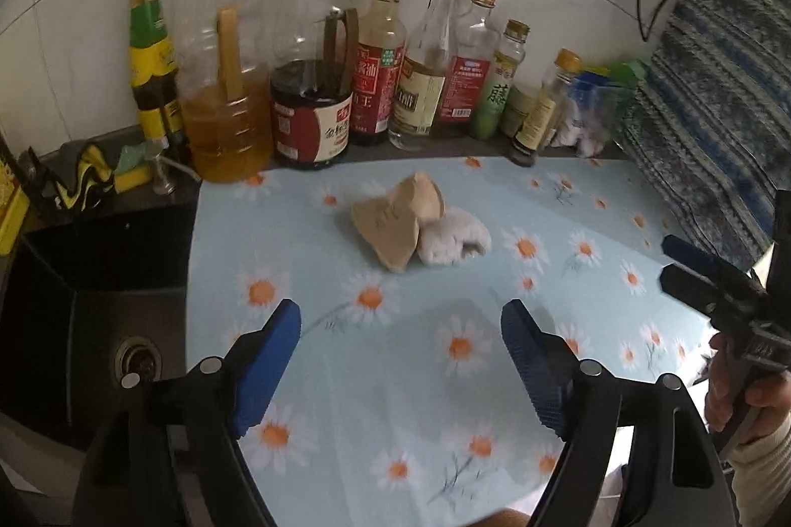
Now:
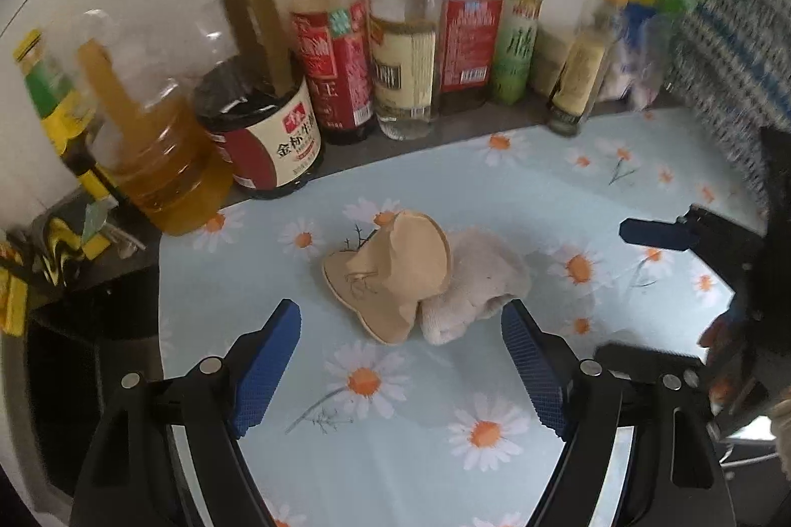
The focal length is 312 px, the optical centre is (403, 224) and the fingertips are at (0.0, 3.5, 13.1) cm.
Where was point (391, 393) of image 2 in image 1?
[390, 308]
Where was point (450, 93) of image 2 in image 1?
[442, 123]
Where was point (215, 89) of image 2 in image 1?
[299, 75]
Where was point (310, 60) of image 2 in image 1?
[359, 77]
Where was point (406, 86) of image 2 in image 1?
[418, 109]
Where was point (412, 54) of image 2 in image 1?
[427, 88]
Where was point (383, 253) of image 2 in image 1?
[408, 189]
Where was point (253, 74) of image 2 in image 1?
[324, 75]
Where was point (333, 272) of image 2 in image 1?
[360, 211]
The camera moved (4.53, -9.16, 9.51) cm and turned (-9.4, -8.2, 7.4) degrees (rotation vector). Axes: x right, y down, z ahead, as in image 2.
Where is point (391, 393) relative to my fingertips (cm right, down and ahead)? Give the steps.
Same point in image 1: (390, 308)
Lens distortion: too large to triangulate
Depth ≈ 20.1 cm
Right of the camera ≈ -0.9 cm
Down from the camera ≈ 12.3 cm
From the fingertips = (right, down, depth) - fingertips = (-0.9, 12.3, 20.1) - (0.0, 3.5, 13.1) = (-0.9, 8.8, 7.0) cm
Between the fingers? no
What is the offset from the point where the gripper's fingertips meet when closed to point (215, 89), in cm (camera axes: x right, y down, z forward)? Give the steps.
Same point in image 1: (299, 75)
Lens distortion: too large to triangulate
Depth ≈ 19.6 cm
Right of the camera ≈ -14.8 cm
Down from the camera ≈ -10.6 cm
From the fingertips = (right, down, depth) - fingertips = (-14.8, -10.6, 19.6) - (0.0, 3.5, 13.1) = (-14.8, -14.1, 6.5) cm
Between the fingers? no
